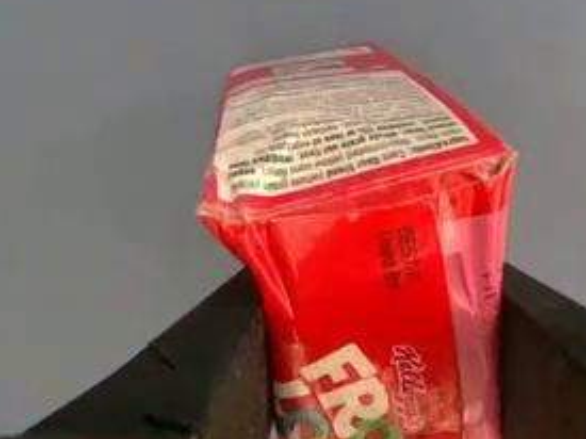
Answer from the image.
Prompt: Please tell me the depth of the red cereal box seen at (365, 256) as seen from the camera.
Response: ~4 in

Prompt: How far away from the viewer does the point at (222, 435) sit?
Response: ~3 in

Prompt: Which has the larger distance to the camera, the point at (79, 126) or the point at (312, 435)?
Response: The point at (79, 126)

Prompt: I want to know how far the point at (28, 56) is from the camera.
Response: ~9 in

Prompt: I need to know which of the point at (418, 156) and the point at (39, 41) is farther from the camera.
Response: The point at (39, 41)

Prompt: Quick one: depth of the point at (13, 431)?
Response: ~10 in

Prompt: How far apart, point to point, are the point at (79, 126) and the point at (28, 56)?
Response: ~1 in

